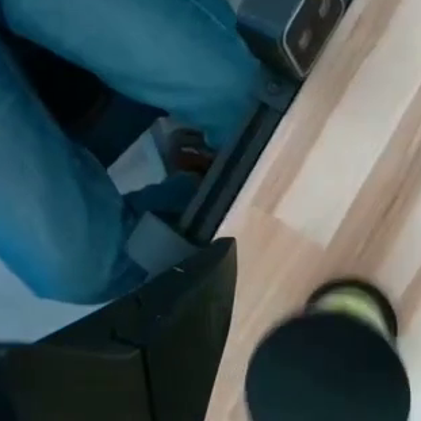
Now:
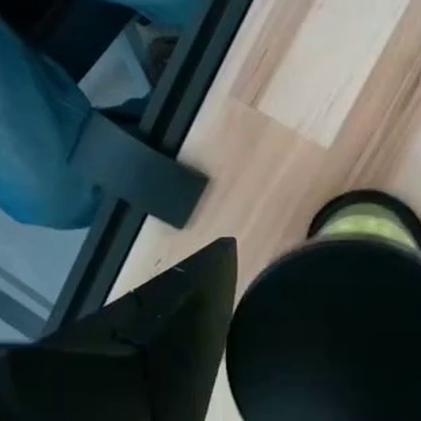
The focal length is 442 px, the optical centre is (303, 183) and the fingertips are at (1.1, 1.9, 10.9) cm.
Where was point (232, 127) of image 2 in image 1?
[252, 229]
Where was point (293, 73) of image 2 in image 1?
[301, 190]
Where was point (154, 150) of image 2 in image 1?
[190, 243]
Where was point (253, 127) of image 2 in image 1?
[269, 230]
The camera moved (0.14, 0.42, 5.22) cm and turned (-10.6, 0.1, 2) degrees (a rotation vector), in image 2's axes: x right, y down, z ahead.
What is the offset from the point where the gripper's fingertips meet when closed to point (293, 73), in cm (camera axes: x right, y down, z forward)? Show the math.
Same point in image 1: (301, 190)
Lens distortion: small
Corrected for the turn = (301, 190) rotated by (10.6, -0.1, -2) degrees = (299, 108)
Parallax in y = 108 - 73 = 35 px
Pixels from centre = 108 - 183 = -75 px
Depth = (focal length × move down - pixels from centre × move ahead) / parallax = (442 × 0.42 - (-75) × 5.22) / 35 = (185.64 - (-391.5)) / 35 = 577.14 / 35 = 16.5 cm
Right of the camera = (x - centre x) × depth / focal length = (293 - 303) × 16.5 / 442 = -0.4 cm
Down from the camera = (y - centre y) × depth / focal length = (73 - 183) × 16.5 / 442 = -4.1 cm
From the fingertips = (right, down, depth) - fingertips = (-0.4, -4.1, 16.5) - (1.1, 1.9, 10.9) = (-1.5, -6.0, 5.6) cm
Would the fingertips close on that exact spot? no
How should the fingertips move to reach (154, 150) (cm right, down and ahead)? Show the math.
Same point in image 1: (190, 243)
Lens distortion: small
Corrected for the turn = (190, 243) rotated by (10.6, -0.1, -2) degrees = (191, 165)
Parallax in x = 191 - 154 = 37 px
Pixels from centre = 191 - 303 = -112 px
Depth = (focal length × move right - pixels from centre × move ahead) / parallax = (442 × 0.14 - (-112) × 5.22) / 37 = (61.88 - (-584.64)) / 37 = 646.52 / 37 = 17.5 cm
Right of the camera = (x - centre x) × depth / focal length = (154 - 303) × 17.5 / 442 = -5.9 cm
Down from the camera = (y - centre y) × depth / focal length = (150 - 183) × 17.5 / 442 = -1.3 cm
From the fingertips = (right, down, depth) - fingertips = (-5.9, -1.3, 17.5) - (1.1, 1.9, 10.9) = (-7.0, -3.2, 6.6) cm
Would the fingertips close on that exact spot? no
